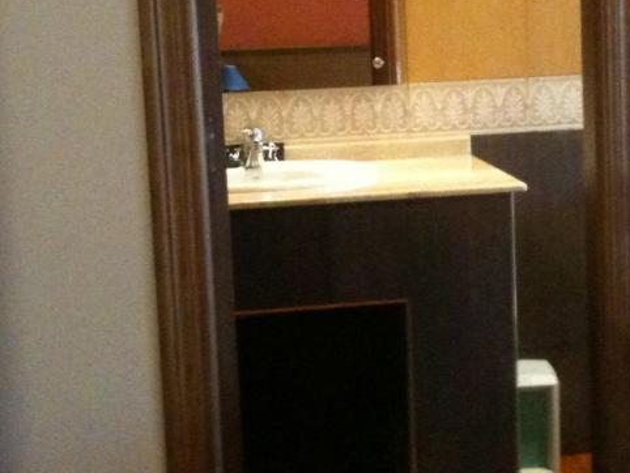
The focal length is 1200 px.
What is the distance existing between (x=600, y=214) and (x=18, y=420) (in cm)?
101

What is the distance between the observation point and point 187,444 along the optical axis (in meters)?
2.00

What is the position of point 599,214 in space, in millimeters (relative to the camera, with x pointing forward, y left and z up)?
(2004, -482, 36)

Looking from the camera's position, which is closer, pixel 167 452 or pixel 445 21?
pixel 167 452

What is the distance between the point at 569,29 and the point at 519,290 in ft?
2.57

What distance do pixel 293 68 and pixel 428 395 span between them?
3.33ft

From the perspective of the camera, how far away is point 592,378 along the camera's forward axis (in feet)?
6.89

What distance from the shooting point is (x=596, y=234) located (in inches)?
79.4

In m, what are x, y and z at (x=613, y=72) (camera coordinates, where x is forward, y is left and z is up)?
(1.96, -0.50, 0.27)

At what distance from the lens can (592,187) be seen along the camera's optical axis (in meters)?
2.02

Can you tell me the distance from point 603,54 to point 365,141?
4.88 feet

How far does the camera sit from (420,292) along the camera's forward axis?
2.87 metres

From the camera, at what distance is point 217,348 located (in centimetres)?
202

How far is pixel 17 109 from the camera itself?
6.36ft

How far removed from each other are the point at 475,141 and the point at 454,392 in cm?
84

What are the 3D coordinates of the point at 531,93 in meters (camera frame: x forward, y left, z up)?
(3.43, -0.63, 0.41)

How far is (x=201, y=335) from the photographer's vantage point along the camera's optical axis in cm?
199

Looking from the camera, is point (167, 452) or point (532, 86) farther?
point (532, 86)

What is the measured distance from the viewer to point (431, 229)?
2.83 metres

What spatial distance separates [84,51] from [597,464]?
3.66 ft
